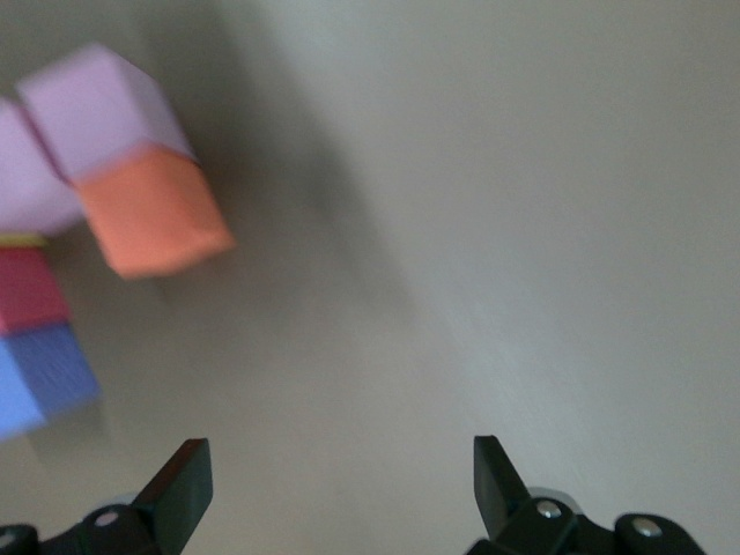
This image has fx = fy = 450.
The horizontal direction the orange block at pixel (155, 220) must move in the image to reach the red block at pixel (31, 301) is left.
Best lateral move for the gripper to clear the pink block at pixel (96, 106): right.
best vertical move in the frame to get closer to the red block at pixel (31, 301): up
